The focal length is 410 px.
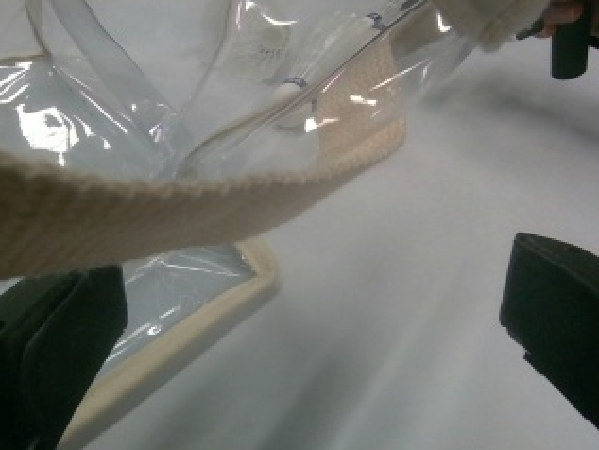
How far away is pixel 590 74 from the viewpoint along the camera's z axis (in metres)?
0.442

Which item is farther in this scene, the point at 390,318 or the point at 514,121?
the point at 514,121

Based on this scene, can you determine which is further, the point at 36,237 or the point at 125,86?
the point at 125,86

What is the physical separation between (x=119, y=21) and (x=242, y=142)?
0.589 feet

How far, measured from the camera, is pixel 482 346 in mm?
186

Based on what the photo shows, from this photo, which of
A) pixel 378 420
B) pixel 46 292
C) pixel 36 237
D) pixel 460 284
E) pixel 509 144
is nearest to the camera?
pixel 36 237

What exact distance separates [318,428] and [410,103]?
257 millimetres

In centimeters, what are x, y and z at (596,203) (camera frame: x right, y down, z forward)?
(19.6, -1.4, 28.4)

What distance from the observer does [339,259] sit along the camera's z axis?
0.202m

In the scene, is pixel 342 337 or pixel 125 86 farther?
pixel 125 86

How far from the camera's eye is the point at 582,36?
31.7 cm

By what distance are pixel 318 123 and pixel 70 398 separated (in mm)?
92

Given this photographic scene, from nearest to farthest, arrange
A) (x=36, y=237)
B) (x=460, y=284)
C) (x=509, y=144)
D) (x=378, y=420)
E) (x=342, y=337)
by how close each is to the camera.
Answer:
(x=36, y=237) → (x=378, y=420) → (x=342, y=337) → (x=460, y=284) → (x=509, y=144)

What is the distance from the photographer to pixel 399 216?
23.2cm

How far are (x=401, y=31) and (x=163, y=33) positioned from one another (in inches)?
10.65

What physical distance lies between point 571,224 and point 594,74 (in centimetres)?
27.5

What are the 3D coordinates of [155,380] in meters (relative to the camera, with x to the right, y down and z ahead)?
(-0.051, 0.055, 0.142)

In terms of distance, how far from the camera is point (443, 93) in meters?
0.347

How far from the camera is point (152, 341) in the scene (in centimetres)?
14.3

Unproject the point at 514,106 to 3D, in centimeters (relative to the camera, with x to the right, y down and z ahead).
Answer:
(18.0, -9.9, 35.6)

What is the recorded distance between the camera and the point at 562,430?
16.9 centimetres

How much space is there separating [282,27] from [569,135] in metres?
0.260

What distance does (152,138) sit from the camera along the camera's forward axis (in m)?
0.235
